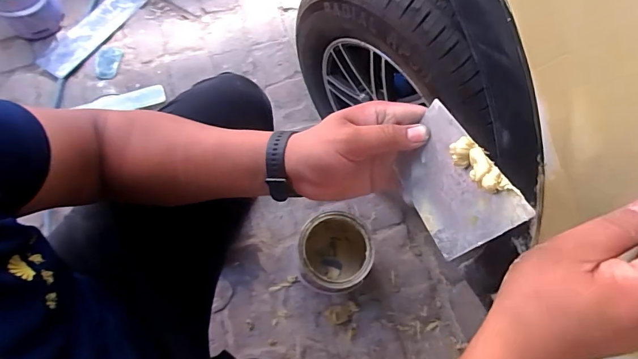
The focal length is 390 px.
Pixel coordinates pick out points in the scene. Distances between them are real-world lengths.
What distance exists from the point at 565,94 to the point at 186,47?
1.047 metres

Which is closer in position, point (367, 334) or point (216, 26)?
point (367, 334)

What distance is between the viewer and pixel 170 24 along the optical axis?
116.6cm

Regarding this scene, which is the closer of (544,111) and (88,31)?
(544,111)

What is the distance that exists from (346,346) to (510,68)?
709 mm

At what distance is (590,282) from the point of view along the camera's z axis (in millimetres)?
224

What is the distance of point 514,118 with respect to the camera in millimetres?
391

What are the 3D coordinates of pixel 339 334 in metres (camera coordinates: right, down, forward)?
(0.046, 0.351, 0.885)

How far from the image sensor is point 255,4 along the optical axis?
121.4 cm

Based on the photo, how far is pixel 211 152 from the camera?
39.2 cm

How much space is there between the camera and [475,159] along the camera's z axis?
27.6 centimetres

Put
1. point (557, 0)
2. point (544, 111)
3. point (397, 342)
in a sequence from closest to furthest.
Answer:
point (557, 0) < point (544, 111) < point (397, 342)

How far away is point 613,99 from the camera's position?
304 mm

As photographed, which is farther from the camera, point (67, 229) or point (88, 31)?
point (88, 31)

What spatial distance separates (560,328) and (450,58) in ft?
1.270

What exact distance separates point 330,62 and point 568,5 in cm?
53.4

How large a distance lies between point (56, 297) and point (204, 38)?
97.9 centimetres

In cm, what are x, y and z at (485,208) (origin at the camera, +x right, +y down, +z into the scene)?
(11.5, 2.0, 27.1)

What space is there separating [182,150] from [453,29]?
1.242ft

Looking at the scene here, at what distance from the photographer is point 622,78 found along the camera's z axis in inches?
11.50

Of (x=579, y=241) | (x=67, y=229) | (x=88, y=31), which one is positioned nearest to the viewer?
(x=579, y=241)

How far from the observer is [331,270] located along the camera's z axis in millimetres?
933

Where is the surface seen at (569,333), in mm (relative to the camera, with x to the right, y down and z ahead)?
(146, 90, 227)
